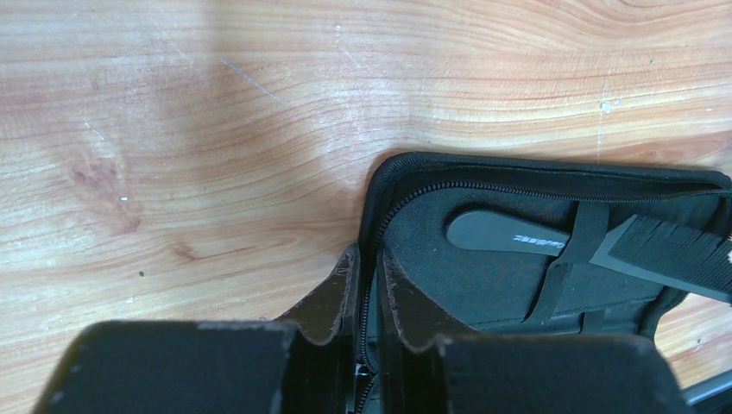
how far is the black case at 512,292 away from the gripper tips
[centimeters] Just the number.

8.3

